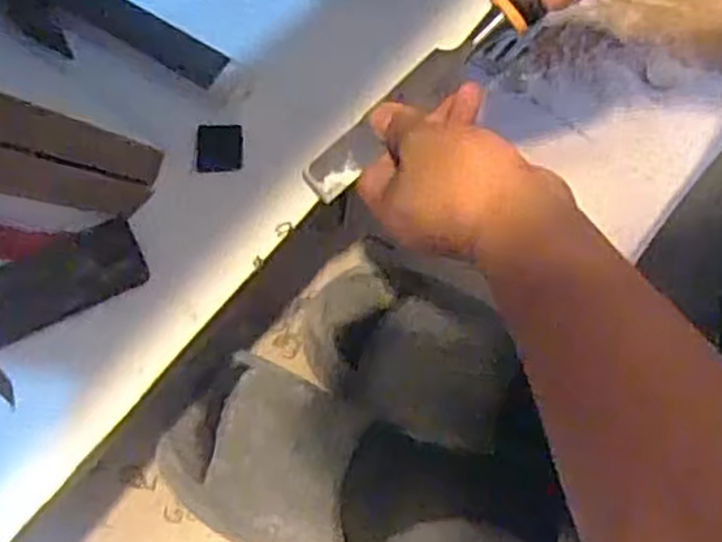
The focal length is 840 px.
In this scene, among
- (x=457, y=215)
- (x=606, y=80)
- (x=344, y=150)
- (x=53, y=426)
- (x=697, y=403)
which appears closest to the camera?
(x=697, y=403)

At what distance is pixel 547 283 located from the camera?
0.369m

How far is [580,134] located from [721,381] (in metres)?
0.430

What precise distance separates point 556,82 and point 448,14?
0.198 m

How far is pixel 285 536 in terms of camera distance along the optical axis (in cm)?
53.6

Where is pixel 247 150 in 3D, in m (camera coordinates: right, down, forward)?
(-0.068, -0.072, 0.499)

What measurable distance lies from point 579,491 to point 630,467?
0.022 meters

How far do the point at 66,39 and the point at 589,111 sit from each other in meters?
0.436

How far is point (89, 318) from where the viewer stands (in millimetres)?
454

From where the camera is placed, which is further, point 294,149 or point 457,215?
point 294,149

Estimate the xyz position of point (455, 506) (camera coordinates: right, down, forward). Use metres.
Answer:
(0.060, 0.148, 0.529)

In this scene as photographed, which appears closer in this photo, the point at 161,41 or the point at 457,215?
the point at 457,215

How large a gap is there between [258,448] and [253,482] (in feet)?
0.072

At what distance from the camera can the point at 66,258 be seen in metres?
0.456

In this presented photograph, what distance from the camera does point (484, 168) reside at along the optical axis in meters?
0.397

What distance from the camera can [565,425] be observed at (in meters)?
0.329

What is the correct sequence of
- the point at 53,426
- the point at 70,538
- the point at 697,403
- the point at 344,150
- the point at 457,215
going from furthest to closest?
the point at 70,538, the point at 344,150, the point at 53,426, the point at 457,215, the point at 697,403

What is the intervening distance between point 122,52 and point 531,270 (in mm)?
289

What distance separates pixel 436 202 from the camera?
15.84 inches

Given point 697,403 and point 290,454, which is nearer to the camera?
point 697,403

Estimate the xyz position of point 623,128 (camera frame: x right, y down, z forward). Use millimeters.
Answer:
(225, -122, 724)

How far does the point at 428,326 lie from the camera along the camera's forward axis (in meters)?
0.566

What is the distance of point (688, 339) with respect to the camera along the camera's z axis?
342 mm
